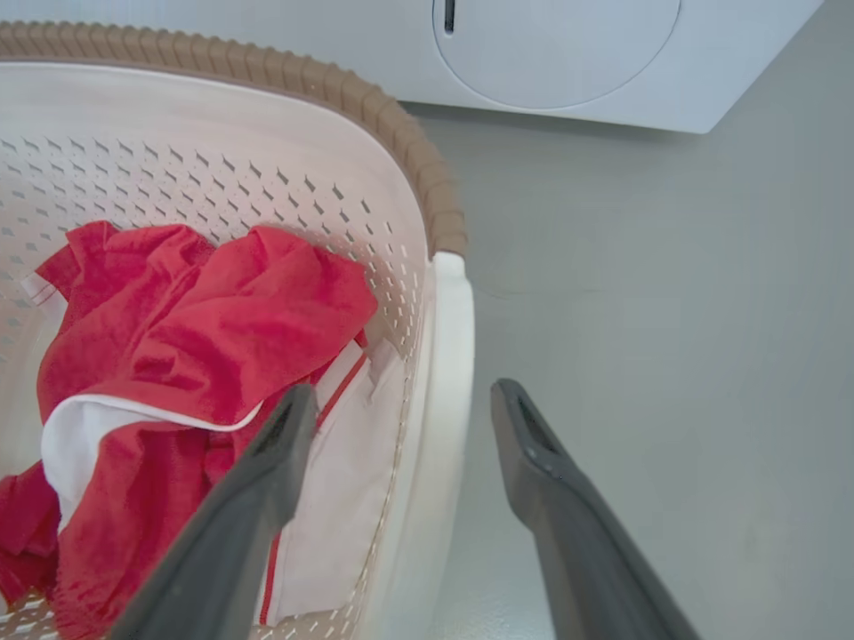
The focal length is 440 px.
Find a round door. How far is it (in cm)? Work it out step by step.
Pixel: (556, 44)
Edges: (441, 54), (656, 54)
Size in the image = 656 − 441 = 215 px
Actual size ≈ 9.3 cm
Depth = focal length × actual size ÷ size in the image = 440 × 9.3 ÷ 215 = 19.0 cm
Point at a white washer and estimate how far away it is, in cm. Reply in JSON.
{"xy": [725, 71], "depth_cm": 18.3}
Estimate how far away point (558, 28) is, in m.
0.18
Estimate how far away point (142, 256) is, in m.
0.23
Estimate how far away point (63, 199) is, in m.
0.21
